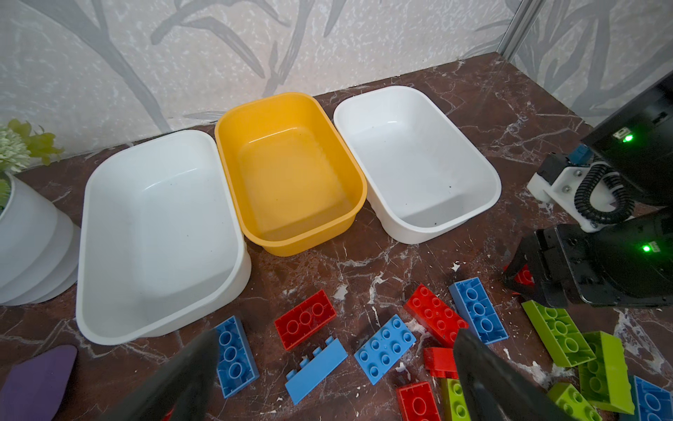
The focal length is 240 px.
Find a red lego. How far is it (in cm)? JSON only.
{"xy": [314, 313], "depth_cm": 26.6}
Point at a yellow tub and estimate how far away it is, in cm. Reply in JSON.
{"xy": [295, 177], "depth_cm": 38.3}
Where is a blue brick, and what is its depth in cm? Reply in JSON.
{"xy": [468, 293], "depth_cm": 28.7}
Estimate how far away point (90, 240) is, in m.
0.27
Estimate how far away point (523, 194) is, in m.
0.37
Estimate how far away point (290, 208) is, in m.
0.35
